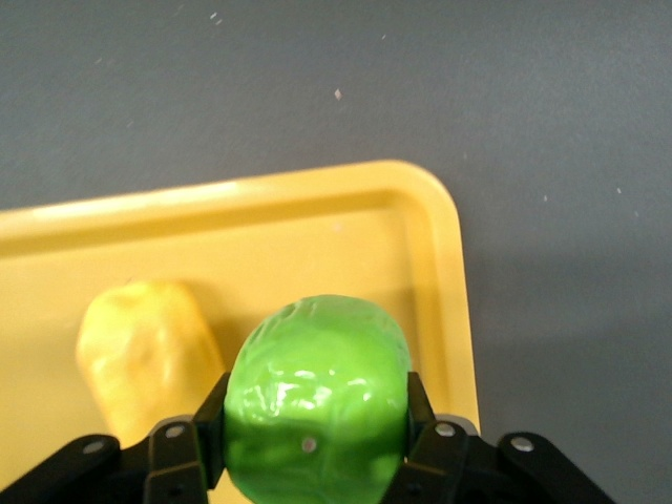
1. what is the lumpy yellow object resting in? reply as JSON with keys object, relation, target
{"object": "lumpy yellow object", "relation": "in", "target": "yellow tray"}
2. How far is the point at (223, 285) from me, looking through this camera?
Seen from the camera, the point at (223, 285) lies at a depth of 9.3 inches.
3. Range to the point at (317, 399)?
The photo places the point at (317, 399) at a depth of 4.5 inches.
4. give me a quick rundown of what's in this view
A black gripper has a shiny, rounded green object between its fingers, over a yellow tray on a dark grey surface. A lumpy yellow object sits in the tray to the left. The grey surface has a few small light specks on it.
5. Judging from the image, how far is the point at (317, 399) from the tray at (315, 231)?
The distance of the point at (317, 399) from the tray at (315, 231) is about 5.2 inches.
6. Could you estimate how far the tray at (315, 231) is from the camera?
The tray at (315, 231) lies at roughly 9.2 inches from the camera.
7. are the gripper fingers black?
Yes, the gripper fingers are black.
